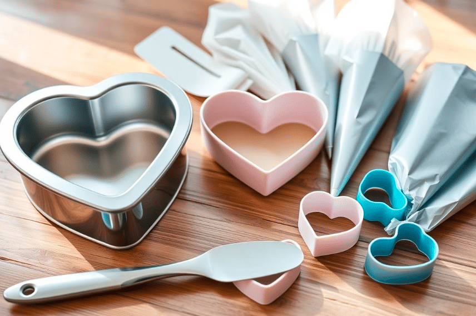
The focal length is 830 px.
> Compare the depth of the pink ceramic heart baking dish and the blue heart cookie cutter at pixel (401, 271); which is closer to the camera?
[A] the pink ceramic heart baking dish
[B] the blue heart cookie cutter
B
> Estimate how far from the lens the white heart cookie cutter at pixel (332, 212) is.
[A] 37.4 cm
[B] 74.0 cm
B
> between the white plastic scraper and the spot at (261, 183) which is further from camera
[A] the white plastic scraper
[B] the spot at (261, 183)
A
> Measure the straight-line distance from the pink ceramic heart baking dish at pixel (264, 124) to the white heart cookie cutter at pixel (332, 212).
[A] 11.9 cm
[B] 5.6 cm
A
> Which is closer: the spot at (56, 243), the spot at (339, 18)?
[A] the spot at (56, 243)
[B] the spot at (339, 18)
A
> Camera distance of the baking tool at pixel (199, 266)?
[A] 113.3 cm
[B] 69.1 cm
B
